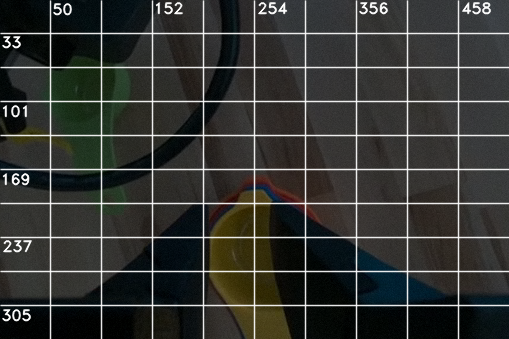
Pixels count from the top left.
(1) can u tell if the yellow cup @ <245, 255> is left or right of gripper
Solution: Right
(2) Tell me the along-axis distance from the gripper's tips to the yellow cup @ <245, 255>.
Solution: 12.2 centimeters
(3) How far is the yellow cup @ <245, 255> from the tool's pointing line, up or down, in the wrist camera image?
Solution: 10.1 centimeters down
